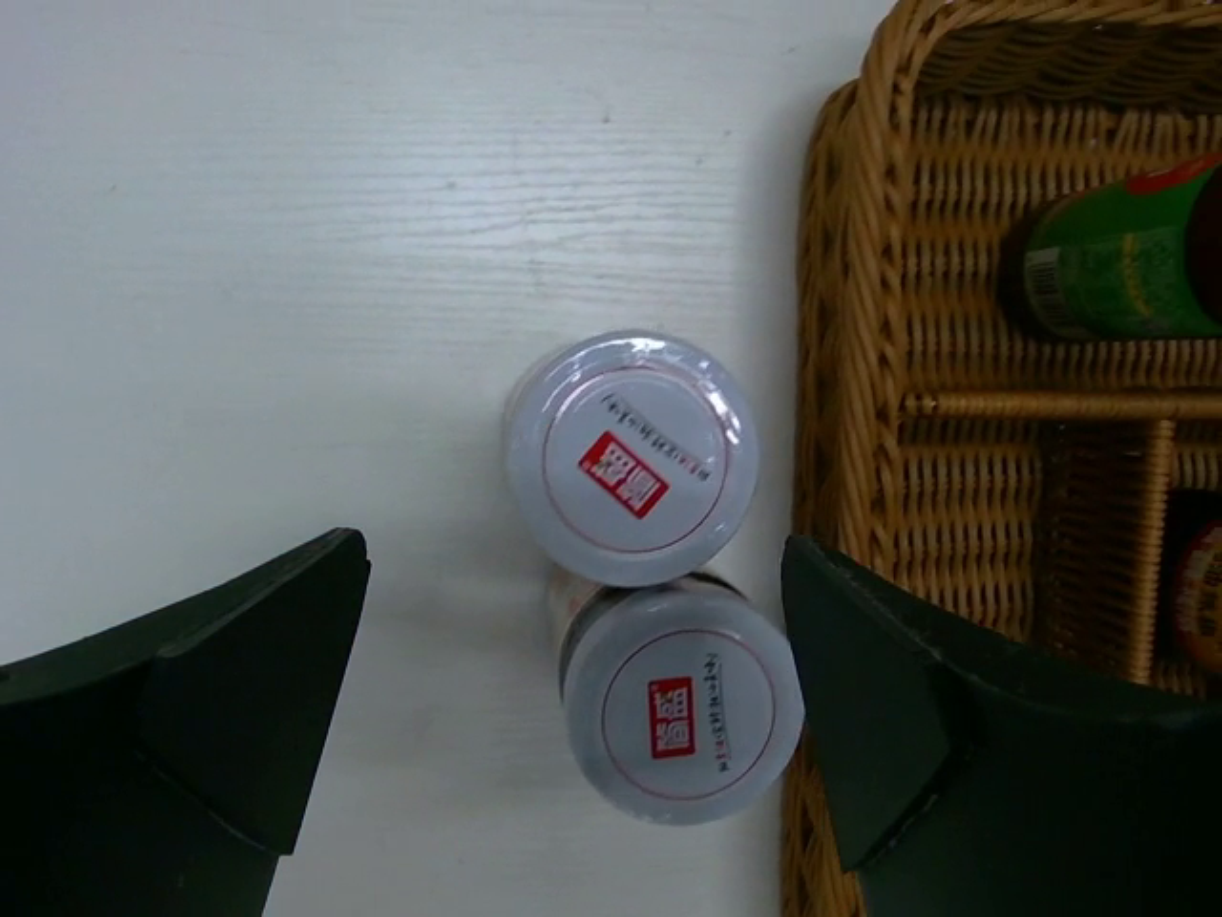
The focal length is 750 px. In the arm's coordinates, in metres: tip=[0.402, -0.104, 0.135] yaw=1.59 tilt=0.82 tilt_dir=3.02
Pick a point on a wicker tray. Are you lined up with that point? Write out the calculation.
Wicker tray: at (957, 438)
Where the gripper would land, going straight down: (557, 529)
Error right in the picture ≈ 0.159 m
Error up in the picture ≈ 0.018 m
Picture right, in the arm's axes = (cos(yaw), sin(yaw)) = (cos(1.59), sin(1.59)) = (-0.019, 1.000)
Picture up, in the arm's axes = (-sin(yaw), cos(yaw)) = (-1.000, -0.019)
Move = error right × picture right + error up × picture up = 0.159 × (-0.019, 1.000) + 0.018 × (-1.000, -0.019) = (-0.021, 0.159) m
Goal = tip + move = (0.402, -0.104) + (-0.021, 0.159) = (0.381, 0.055) m
Distance to move = √((-0.021)² + 0.159²) = 0.160 m
Lined up (within 0.02 m)? 0.160 ≥ 0.02, so no
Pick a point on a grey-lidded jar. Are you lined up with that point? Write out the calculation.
Grey-lidded jar: at (680, 696)
Where the gripper would land, going straight down: (557, 529)
Error right in the picture ≈ 0.031 m
Error up in the picture ≈ -0.043 m
Picture right, in the arm's axes = (cos(yaw), sin(yaw)) = (cos(1.59), sin(1.59)) = (-0.019, 1.000)
Picture up, in the arm's axes = (-sin(yaw), cos(yaw)) = (-1.000, -0.019)
Move = error right × picture right + error up × picture up = 0.031 × (-0.019, 1.000) + (-0.043) × (-1.000, -0.019) = (0.042, 0.032) m
Goal = tip + move = (0.402, -0.104) + (0.042, 0.032) = (0.444, -0.072) m
Distance to move = √(0.042² + 0.032²) = 0.053 m
Lined up (within 0.02 m)? 0.053 ≥ 0.02, so no
